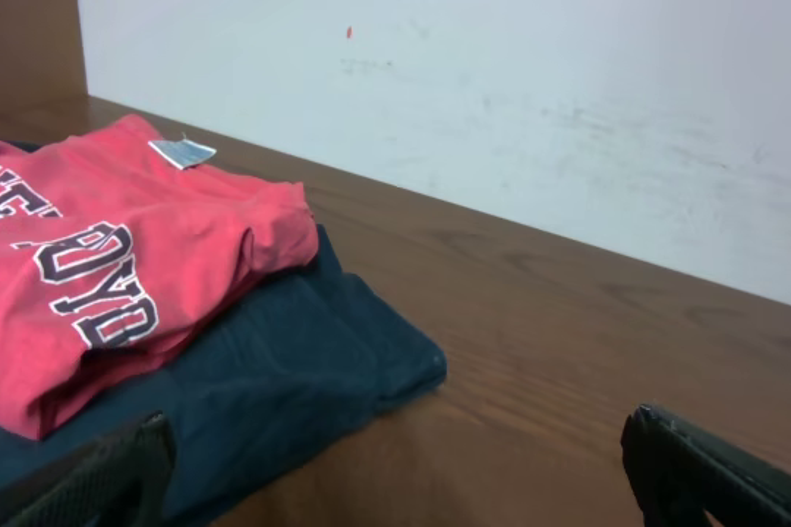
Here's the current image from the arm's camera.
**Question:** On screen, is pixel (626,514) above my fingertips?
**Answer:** no

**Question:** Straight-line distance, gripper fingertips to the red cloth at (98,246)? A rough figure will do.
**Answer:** 195 mm

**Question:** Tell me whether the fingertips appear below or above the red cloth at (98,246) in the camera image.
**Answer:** below

